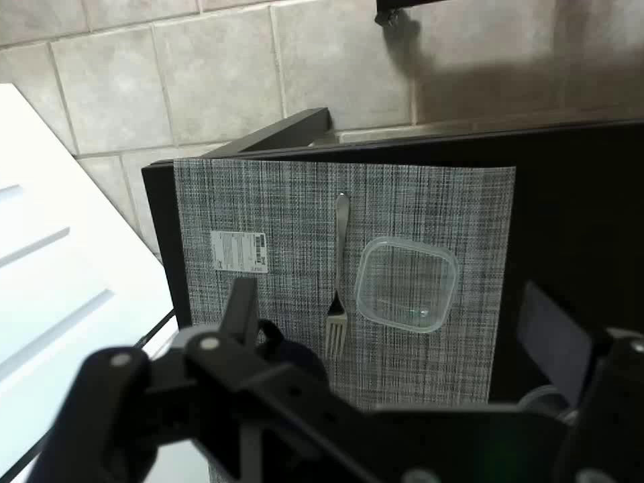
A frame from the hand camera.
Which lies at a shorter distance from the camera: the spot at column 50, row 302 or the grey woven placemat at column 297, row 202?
the grey woven placemat at column 297, row 202
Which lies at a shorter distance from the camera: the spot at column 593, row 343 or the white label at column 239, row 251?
the spot at column 593, row 343
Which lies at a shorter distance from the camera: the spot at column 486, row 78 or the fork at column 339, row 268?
the fork at column 339, row 268
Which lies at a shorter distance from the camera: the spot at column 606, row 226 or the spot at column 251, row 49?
the spot at column 606, row 226
